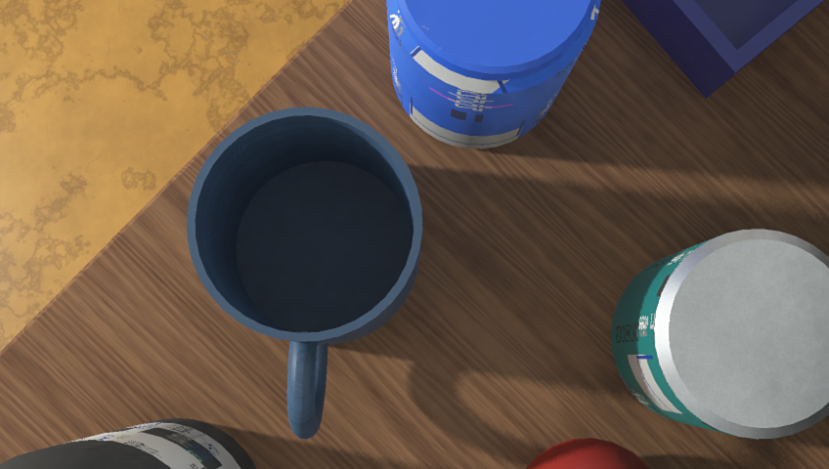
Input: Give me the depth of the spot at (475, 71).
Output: 43.4 cm
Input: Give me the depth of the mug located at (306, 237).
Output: 56.7 cm
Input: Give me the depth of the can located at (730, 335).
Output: 45.8 cm
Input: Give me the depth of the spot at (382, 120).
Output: 57.6 cm
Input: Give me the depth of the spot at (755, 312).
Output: 45.9 cm
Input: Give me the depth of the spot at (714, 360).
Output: 45.7 cm
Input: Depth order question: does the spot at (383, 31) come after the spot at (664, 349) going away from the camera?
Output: Yes
